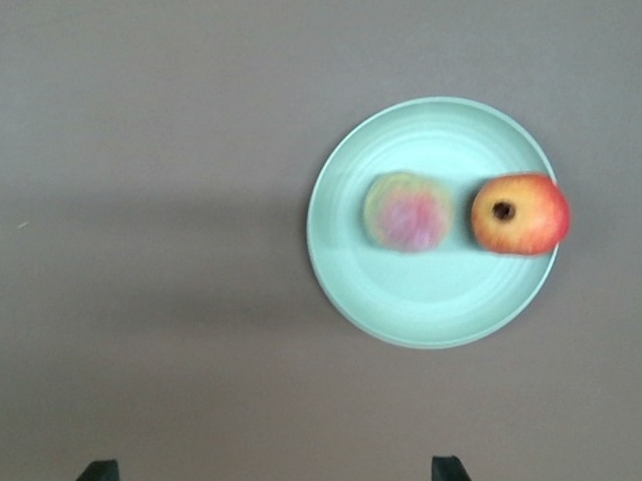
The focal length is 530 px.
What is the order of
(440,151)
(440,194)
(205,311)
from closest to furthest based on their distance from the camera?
(440,194)
(440,151)
(205,311)

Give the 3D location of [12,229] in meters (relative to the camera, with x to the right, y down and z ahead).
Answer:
(-0.308, -0.011, 0.519)

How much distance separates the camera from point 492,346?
20.05 inches

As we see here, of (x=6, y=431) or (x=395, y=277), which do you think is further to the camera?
(x=6, y=431)

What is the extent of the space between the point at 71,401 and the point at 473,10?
546 mm

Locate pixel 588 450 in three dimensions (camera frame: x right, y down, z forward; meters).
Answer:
(0.268, 0.211, 0.518)

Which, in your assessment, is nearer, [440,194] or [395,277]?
[440,194]

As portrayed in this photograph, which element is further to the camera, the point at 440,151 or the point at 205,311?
the point at 205,311

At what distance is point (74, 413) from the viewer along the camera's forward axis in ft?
1.79

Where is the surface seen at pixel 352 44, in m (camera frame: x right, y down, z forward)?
(0.027, -0.173, 0.478)

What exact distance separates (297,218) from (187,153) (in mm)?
120

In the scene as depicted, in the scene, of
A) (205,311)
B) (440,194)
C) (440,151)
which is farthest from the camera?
(205,311)

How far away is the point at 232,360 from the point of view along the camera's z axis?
526 mm

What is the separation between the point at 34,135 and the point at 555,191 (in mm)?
471

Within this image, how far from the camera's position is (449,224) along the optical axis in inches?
17.80

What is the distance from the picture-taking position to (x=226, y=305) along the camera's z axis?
51.8 centimetres

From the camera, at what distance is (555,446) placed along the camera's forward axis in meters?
0.52

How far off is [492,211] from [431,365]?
173 millimetres

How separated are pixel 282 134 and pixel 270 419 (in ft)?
0.94

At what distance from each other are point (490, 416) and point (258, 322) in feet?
0.82

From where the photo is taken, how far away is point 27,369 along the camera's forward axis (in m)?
0.54

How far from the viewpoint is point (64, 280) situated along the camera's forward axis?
0.52 m

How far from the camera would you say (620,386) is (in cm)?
50.7
